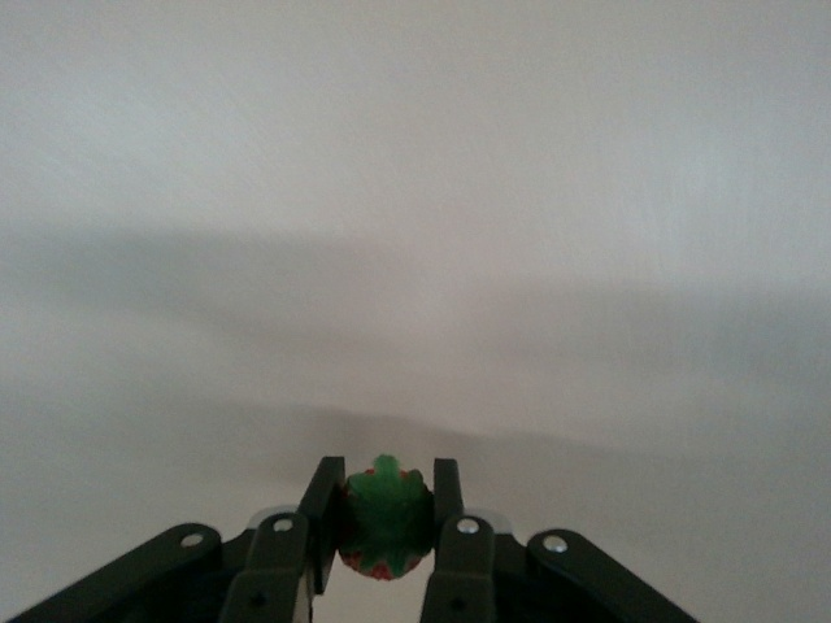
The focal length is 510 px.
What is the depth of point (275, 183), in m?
0.187
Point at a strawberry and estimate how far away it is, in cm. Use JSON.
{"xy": [384, 525], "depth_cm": 13.6}
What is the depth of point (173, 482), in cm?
21.1
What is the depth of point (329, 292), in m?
0.192
